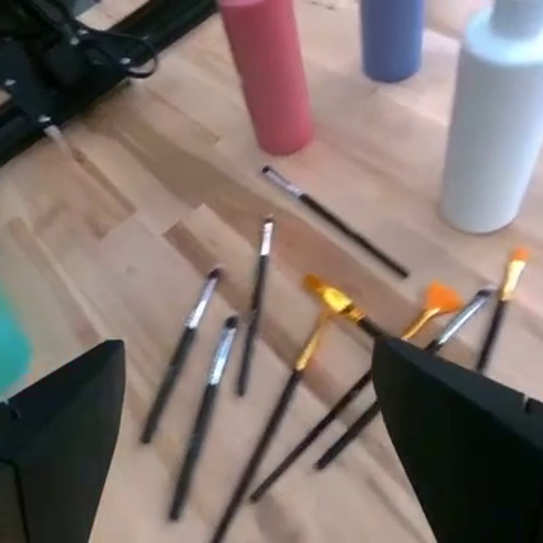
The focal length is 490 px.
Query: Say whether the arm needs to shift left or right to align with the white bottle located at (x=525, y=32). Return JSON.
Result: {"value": "right"}
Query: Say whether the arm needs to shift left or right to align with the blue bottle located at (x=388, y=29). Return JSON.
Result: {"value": "right"}
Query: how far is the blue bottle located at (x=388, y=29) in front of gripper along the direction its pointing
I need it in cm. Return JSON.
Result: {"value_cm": 33.2}
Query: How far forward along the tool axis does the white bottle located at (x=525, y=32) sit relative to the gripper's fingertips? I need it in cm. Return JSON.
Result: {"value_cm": 14.3}
